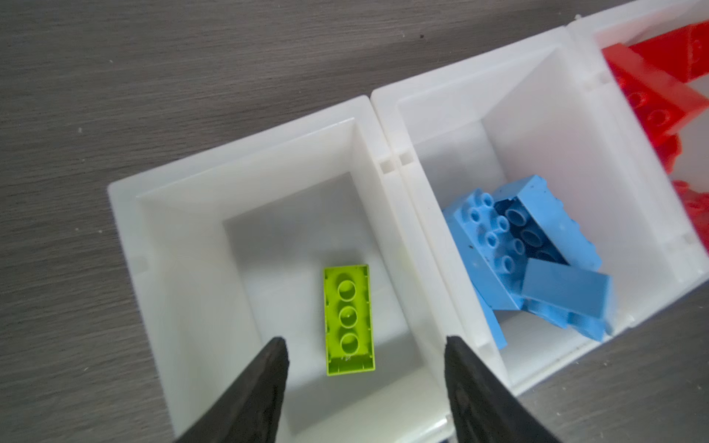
Q: What depth does the camera see the surface at (613, 147) at? Round it.
A: 13 cm
Q: Depth estimate for the surface at (415, 183), please. Round it.
A: 12 cm
Q: How far into the scene is the surface at (533, 250), counting from the camera? Round it.
A: 16 cm
